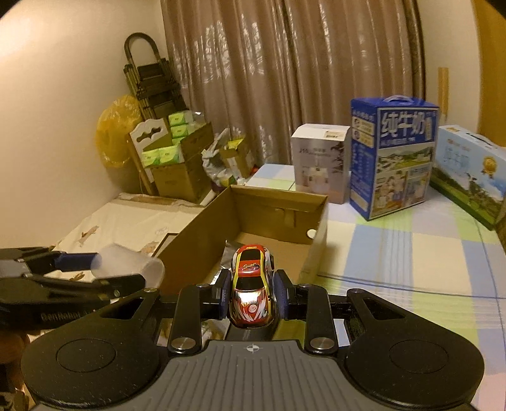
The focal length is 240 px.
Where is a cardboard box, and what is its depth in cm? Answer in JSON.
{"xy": [236, 156], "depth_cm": 120.1}
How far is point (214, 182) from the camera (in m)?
1.285
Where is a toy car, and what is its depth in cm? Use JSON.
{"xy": [252, 306], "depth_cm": 11.8}
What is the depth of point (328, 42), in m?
1.097
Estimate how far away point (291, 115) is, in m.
1.505
